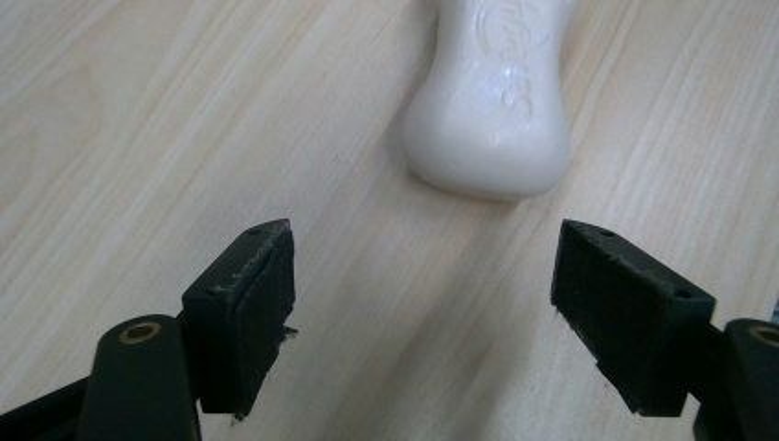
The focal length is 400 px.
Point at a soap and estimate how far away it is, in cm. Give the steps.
Pixel: (493, 101)
Edges: (416, 97), (563, 100)
Size in the image = √((563 − 416)² + (100 − 97)²) = 147 px
Physical size ≈ 4.4 cm
Distance = focal length × physical size / size in the image = 400 × 4.4 / 147 = 12.0 cm
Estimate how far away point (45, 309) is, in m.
0.133
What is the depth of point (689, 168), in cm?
14.3
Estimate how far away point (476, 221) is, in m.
0.139
